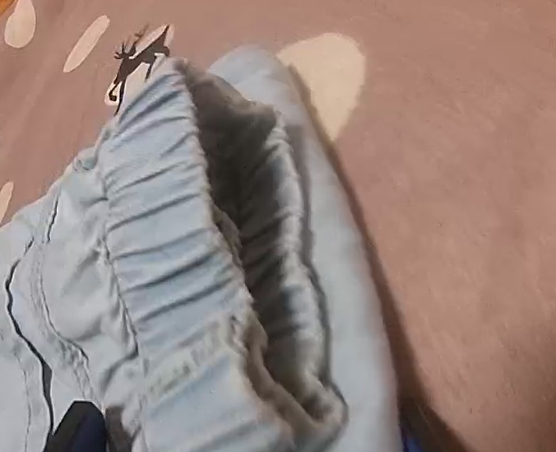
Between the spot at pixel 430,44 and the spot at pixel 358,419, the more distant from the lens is the spot at pixel 430,44.
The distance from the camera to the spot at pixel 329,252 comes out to 127 mm.
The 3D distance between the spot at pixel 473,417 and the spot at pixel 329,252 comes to 54 mm.
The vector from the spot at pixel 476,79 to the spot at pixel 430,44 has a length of 27 mm.
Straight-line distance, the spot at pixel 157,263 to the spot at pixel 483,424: 84 mm.
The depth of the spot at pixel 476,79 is 137 mm.
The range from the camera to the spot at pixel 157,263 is 120 mm.
